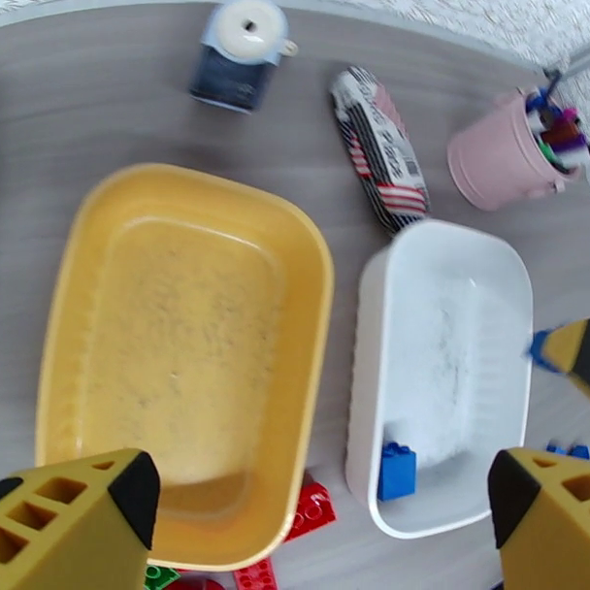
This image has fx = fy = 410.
> how far forward along the gripper's pointing direction is the empty yellow tray at pixel 182,321 relative to the finger tips
Answer in a sentence.
I'd say 17.8 cm.
> Lateral shift needed to align the end effector with the empty yellow tray at pixel 182,321? Tell me briefly.
9.2 cm left or so.
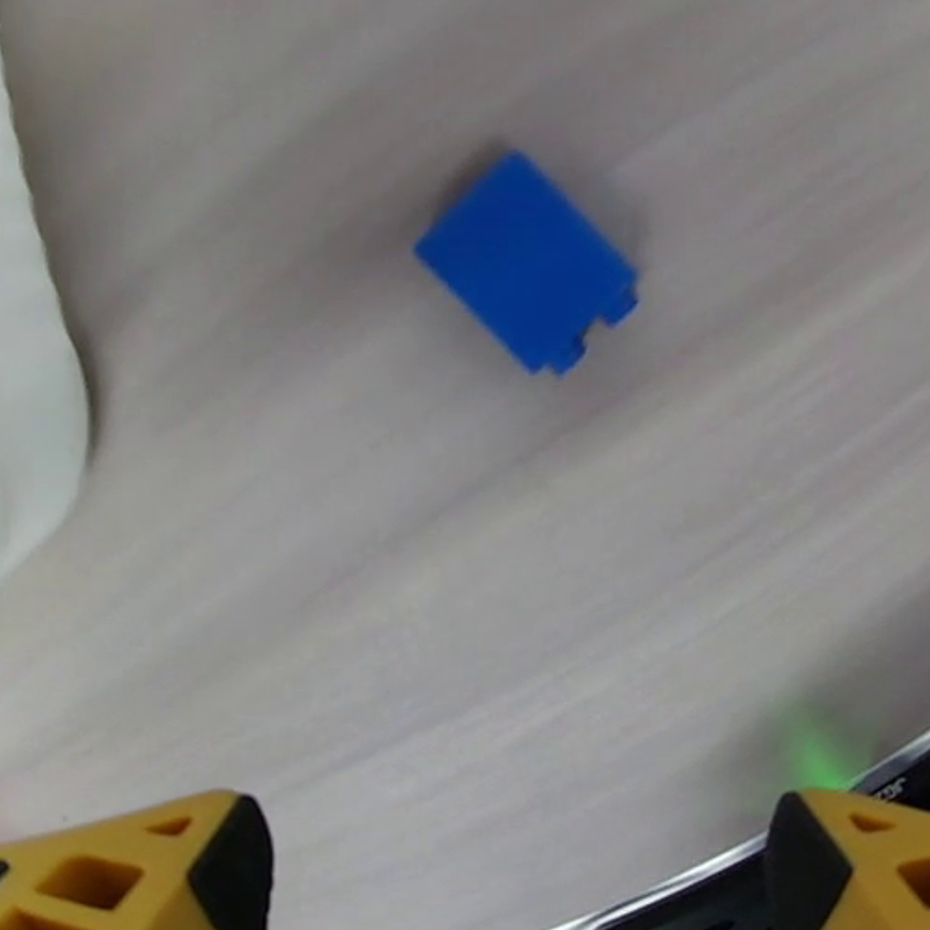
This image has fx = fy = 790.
> how far forward along the gripper's pointing direction is the lone blue brick at pixel 528,263 relative to the finger tips
Answer in a sentence.
I'd say 10.3 cm.
> Lateral shift needed to align the end effector with the lone blue brick at pixel 528,263? Tell me briefly.
0.3 cm left or so.
